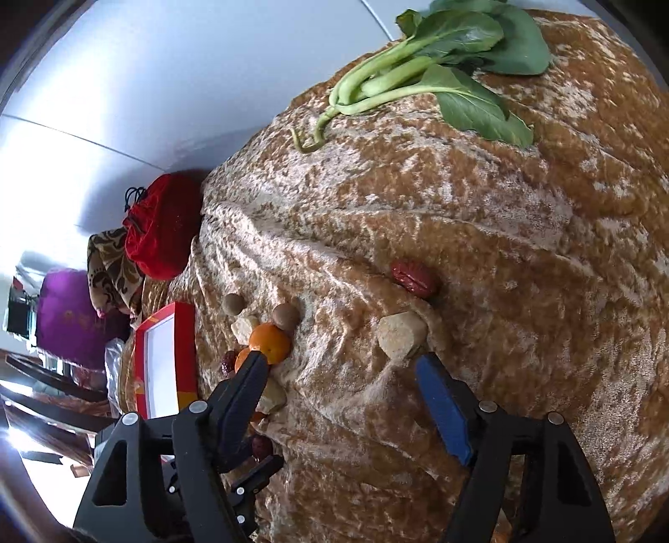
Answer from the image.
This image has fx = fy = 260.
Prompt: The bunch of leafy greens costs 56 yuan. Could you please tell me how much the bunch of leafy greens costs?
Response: 56 yuan

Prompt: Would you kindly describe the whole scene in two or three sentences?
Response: A crumpled brown plush cloth covers most of the view, with leafy greens, a small orange fruit, a wrinkled dark red item and several pale or brownish lumps resting on it. To the left are a red-edged box with a white interior, a red drawstring pouch and a purple item, with a pale tiled surface behind them. Two black gripper jaws, one with a blue pad visible, reach in from the bottom.

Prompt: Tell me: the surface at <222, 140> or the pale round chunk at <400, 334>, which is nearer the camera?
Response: The pale round chunk at <400, 334>

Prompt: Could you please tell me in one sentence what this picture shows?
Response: A gripper's dark jaws reach over a shiny brown velvety cloth scattered with small food-like items, with a leafy green vegetable near the top.

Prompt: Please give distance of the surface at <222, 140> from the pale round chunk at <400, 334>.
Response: About 0.359m

